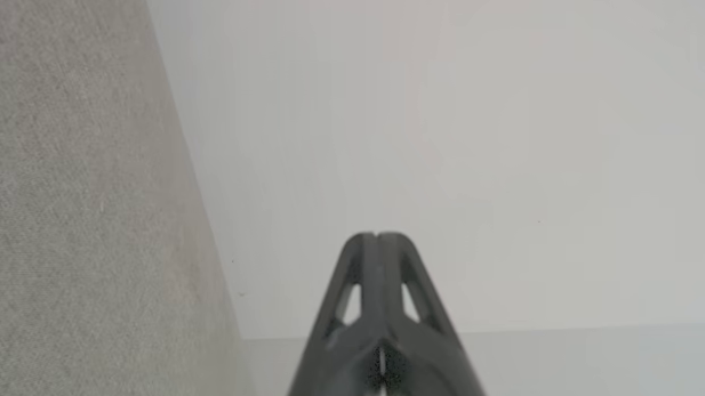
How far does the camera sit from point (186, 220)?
428 mm

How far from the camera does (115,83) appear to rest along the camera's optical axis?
1.021ft

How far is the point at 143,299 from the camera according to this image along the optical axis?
336mm

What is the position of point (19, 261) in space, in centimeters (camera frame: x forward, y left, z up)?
(22.6, 13.0, -2.5)

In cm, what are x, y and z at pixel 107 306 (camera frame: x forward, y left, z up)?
(29.2, 12.3, -5.4)

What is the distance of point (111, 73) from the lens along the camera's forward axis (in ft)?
1.003

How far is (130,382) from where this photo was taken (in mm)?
317

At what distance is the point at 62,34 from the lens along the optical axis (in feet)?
0.846

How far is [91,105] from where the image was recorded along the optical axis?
283 mm

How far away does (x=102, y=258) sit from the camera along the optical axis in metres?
0.288

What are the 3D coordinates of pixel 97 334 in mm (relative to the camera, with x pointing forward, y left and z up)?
(283, 124, -66)

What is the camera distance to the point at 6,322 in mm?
218
